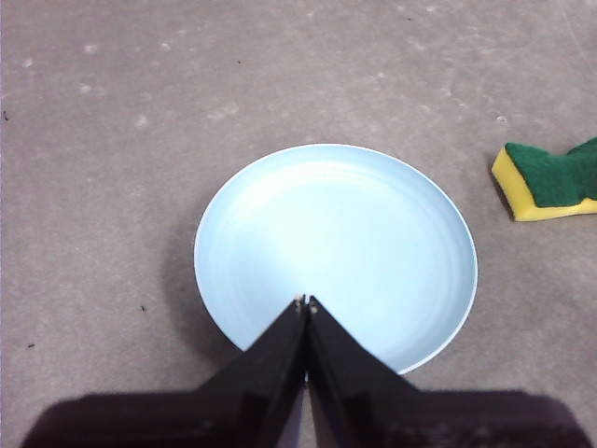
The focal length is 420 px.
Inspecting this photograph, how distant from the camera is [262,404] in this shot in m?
0.069

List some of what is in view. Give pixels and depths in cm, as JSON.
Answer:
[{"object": "counter", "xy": [113, 140], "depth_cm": 39.4}, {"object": "plate", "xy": [336, 238], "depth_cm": 33.5}]

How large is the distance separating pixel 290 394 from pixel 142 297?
23.8cm

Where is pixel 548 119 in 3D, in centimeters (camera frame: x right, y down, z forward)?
(25.0, -10.9, 43.9)

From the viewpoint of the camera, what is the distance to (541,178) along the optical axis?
342mm

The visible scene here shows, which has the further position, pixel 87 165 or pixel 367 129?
pixel 367 129

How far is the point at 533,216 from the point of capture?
1.137ft

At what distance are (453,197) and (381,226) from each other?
78 millimetres

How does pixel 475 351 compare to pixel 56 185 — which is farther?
pixel 56 185

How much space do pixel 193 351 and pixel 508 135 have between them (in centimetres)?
35.3

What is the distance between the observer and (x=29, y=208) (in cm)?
34.5

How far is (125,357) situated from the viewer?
0.916 feet

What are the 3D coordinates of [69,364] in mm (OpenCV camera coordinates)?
(-153, 90, 275)

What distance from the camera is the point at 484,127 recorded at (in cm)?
42.8

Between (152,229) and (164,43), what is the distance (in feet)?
0.854

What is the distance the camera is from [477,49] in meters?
0.508

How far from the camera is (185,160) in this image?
0.384 metres

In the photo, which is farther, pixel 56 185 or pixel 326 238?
pixel 56 185
